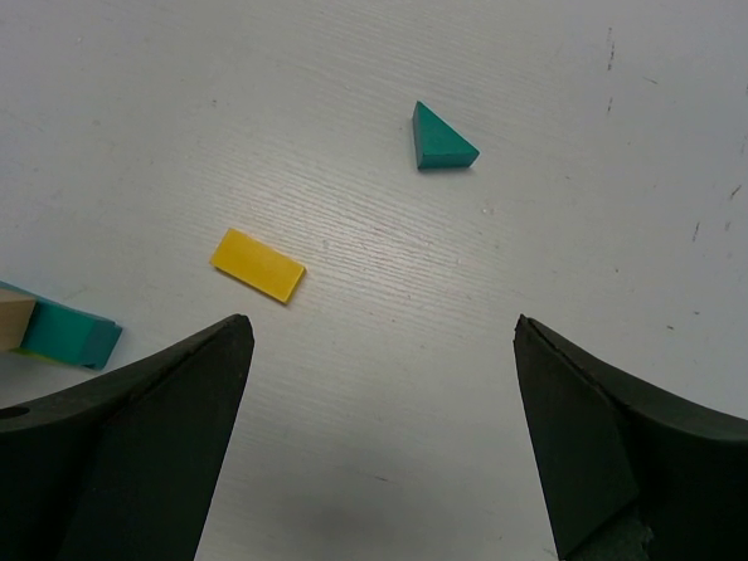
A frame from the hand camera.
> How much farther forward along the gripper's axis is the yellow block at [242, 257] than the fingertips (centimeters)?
10.6 cm
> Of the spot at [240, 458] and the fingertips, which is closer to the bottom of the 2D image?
the spot at [240, 458]
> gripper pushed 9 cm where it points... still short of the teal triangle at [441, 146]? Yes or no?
yes
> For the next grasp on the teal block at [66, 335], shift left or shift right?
left
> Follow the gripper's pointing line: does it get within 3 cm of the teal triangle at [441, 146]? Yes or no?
no
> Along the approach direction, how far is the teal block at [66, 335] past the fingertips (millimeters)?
48 mm
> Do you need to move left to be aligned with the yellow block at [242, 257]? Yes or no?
yes
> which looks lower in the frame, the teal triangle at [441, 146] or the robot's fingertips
the robot's fingertips
